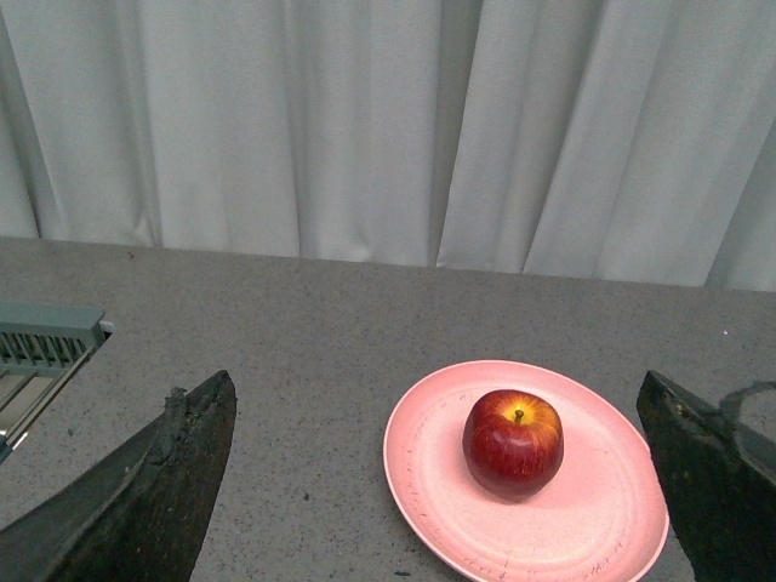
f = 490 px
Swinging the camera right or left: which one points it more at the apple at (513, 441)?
right
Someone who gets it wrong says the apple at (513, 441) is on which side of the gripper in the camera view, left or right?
left
